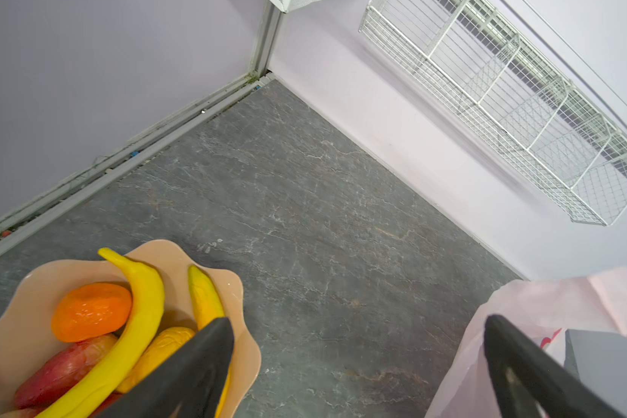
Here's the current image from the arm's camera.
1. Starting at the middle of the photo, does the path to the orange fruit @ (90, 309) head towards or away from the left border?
towards
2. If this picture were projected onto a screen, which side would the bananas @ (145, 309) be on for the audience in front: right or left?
left
